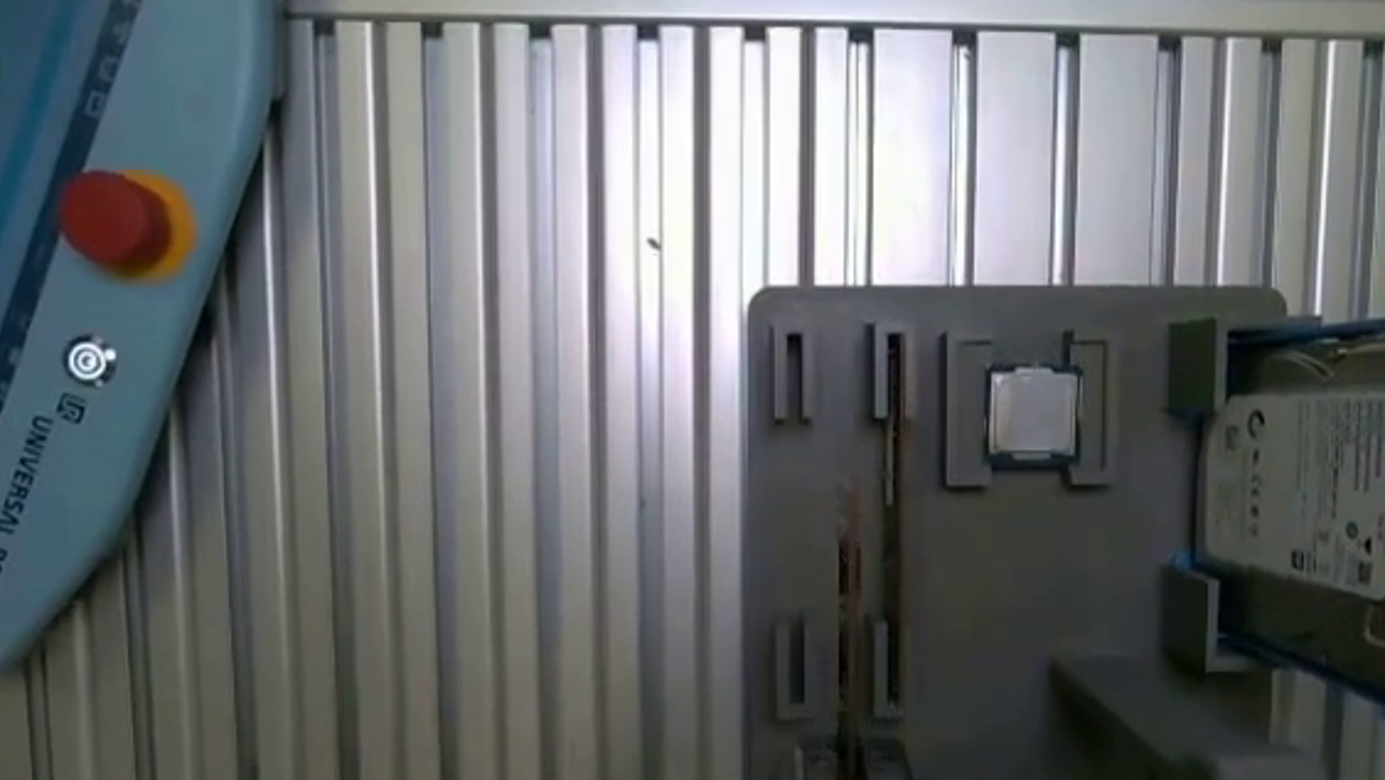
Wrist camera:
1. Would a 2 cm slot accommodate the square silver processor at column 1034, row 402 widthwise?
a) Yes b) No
b
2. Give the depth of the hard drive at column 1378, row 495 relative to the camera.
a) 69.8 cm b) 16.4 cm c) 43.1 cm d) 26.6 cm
d
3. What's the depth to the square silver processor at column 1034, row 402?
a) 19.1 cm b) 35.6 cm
b
